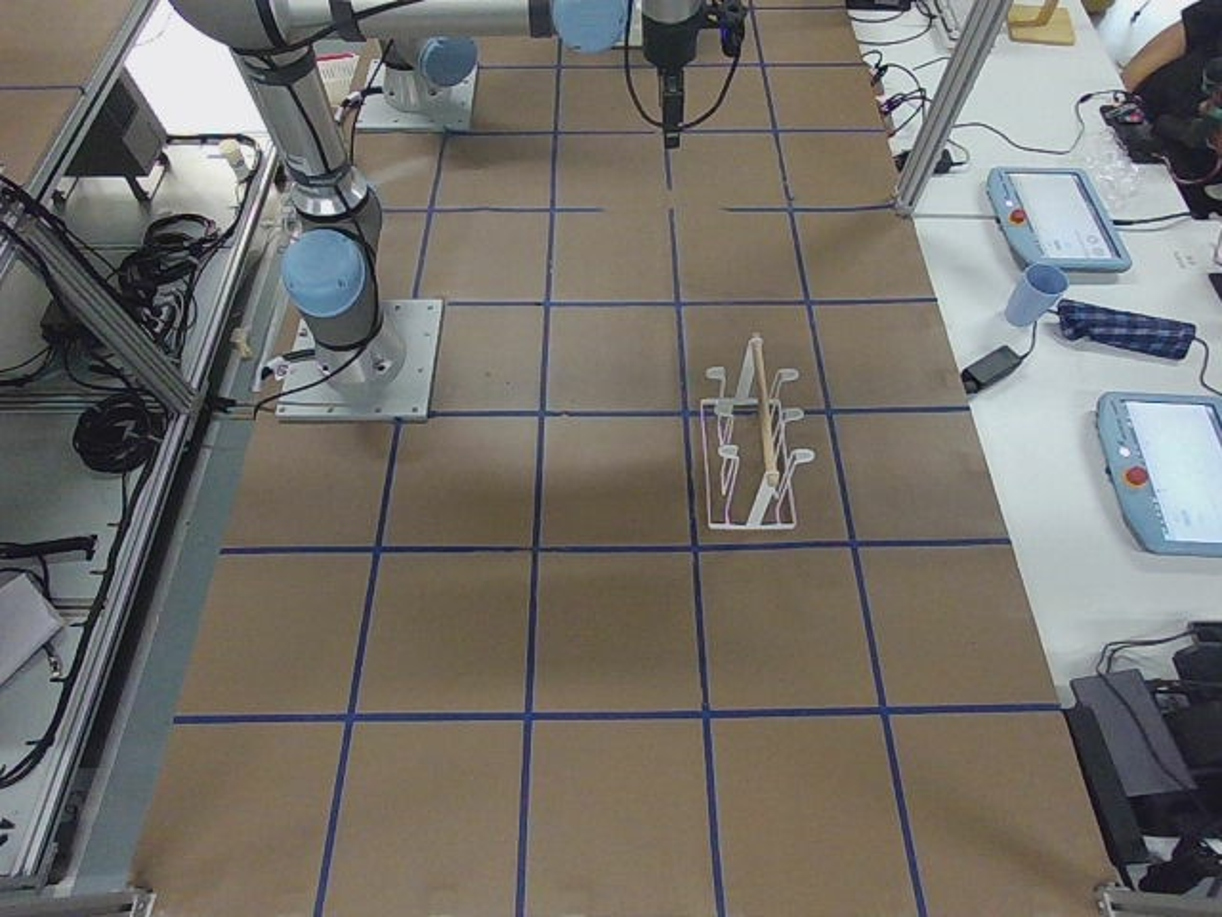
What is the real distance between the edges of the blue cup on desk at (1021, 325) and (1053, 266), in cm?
12.0
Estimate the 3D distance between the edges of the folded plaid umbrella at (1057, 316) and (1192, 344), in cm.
23.8
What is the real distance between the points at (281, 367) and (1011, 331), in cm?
134.8
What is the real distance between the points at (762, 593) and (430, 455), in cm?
56.4
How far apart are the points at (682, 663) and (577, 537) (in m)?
0.24
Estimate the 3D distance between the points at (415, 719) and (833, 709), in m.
0.56
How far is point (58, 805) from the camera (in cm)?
150.6
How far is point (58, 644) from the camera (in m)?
1.64
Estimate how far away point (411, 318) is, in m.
1.27
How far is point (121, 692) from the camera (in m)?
1.74
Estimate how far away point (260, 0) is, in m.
0.68
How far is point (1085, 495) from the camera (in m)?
1.18
